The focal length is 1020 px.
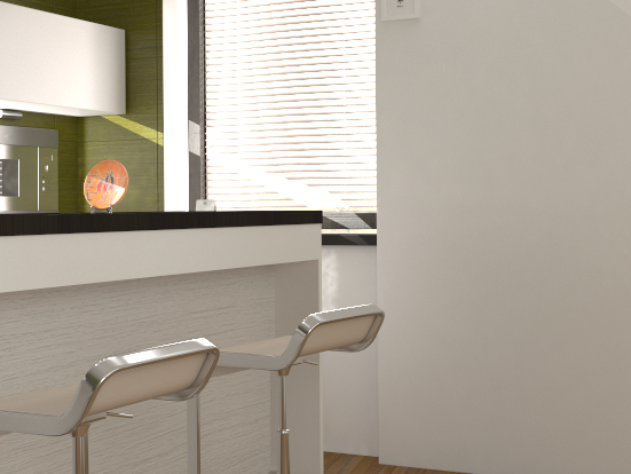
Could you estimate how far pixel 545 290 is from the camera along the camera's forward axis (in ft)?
13.6

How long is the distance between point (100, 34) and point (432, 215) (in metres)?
1.97

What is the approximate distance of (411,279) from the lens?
4445 millimetres

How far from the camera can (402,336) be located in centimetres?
447

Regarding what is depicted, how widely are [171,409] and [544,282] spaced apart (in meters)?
1.59

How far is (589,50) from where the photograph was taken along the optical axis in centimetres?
402

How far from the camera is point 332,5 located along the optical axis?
16.2 ft

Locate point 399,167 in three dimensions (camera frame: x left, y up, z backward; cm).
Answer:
(-37, 31, -446)

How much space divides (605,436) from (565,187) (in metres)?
1.03

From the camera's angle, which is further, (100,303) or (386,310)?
(386,310)

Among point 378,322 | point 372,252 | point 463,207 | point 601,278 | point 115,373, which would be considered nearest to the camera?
point 115,373

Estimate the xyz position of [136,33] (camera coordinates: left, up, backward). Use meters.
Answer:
(0.91, 1.04, -5.29)

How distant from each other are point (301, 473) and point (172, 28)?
2.42m

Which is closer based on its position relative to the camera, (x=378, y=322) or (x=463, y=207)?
(x=378, y=322)

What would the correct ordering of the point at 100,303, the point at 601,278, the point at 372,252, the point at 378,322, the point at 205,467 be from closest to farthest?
the point at 378,322 → the point at 100,303 → the point at 205,467 → the point at 601,278 → the point at 372,252

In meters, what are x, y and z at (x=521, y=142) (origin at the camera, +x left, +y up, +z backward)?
(-0.86, 0.39, -4.18)

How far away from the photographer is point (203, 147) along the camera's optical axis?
5.32 meters

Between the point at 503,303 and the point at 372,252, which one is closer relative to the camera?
the point at 503,303

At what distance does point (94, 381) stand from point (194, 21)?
3.57 meters

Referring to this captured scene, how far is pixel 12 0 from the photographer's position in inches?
201

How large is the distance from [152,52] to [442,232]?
6.13 ft

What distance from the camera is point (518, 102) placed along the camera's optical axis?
4.18m

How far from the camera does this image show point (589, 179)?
4.03 metres
